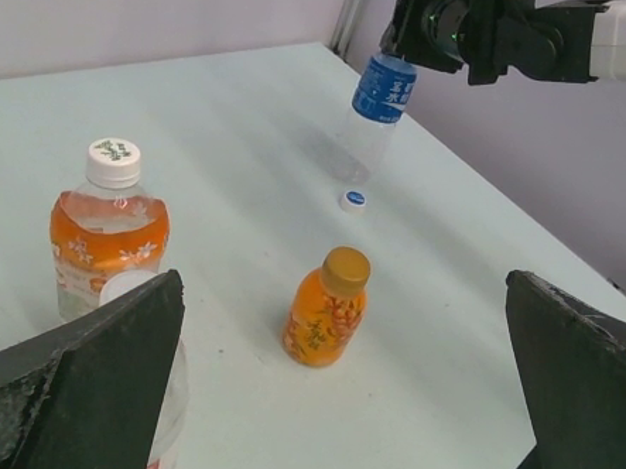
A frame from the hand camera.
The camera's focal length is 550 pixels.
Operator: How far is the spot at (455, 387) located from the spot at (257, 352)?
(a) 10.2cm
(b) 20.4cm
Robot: b
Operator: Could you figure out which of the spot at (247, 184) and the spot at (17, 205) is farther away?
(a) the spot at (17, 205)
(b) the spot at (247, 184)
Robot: b
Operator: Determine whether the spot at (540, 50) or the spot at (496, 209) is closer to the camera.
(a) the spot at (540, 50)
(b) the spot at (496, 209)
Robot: a
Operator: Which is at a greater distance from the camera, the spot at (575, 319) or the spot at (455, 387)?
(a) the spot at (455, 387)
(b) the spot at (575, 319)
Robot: a
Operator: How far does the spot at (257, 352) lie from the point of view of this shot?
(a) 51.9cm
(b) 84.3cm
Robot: a
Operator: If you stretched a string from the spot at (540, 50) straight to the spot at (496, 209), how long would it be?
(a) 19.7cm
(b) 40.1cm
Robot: b
